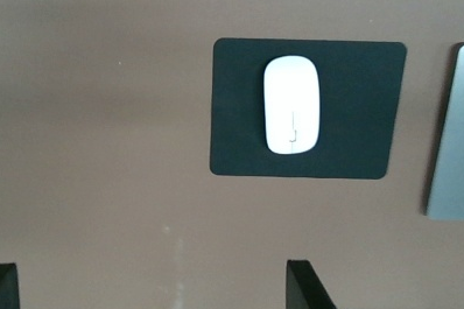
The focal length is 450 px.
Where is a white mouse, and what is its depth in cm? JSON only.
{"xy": [292, 81], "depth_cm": 47.8}
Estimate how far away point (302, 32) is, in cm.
47.8
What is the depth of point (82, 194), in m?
0.544
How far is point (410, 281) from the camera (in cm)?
56.9
